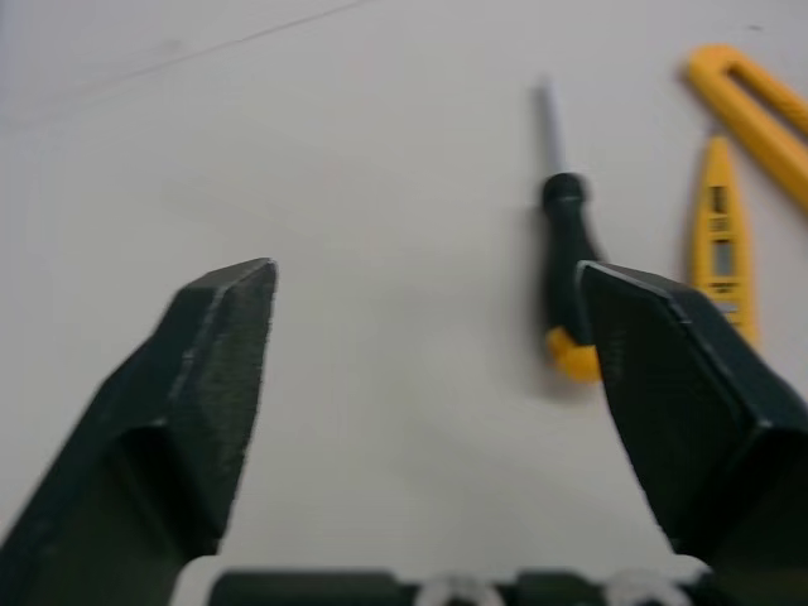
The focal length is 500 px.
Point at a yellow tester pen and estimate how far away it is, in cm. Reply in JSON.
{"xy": [722, 249], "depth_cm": 19.5}
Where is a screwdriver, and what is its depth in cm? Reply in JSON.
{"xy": [559, 196], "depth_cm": 21.7}
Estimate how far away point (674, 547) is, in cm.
6.9
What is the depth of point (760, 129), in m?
0.22
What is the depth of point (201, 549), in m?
0.07
